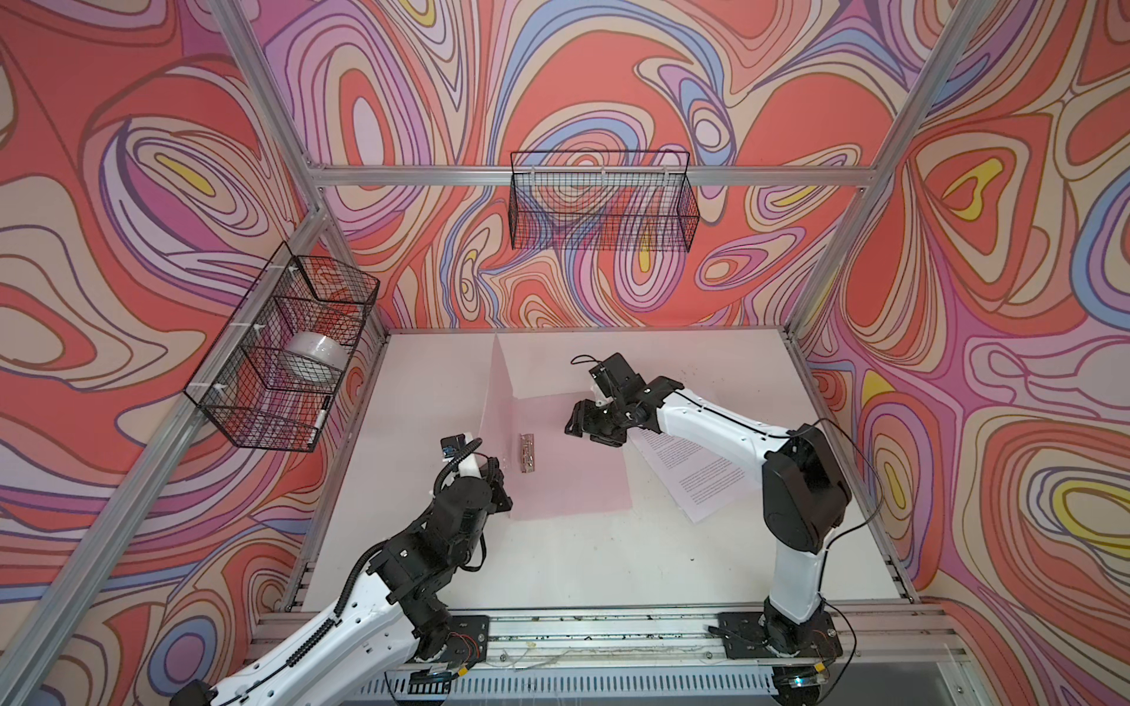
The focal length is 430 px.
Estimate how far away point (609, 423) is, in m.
0.771
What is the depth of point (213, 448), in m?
0.684
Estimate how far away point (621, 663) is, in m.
0.729
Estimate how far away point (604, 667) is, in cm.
72.2
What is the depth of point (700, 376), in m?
1.138
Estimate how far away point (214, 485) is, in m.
0.680
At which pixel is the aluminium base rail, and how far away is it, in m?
(664, 652), 0.735 m
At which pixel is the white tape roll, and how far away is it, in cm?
(310, 355), 72.1 cm
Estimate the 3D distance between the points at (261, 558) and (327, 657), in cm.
42.3
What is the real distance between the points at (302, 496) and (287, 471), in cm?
6.5
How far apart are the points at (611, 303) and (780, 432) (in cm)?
75.6
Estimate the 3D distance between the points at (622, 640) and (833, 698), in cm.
33.8
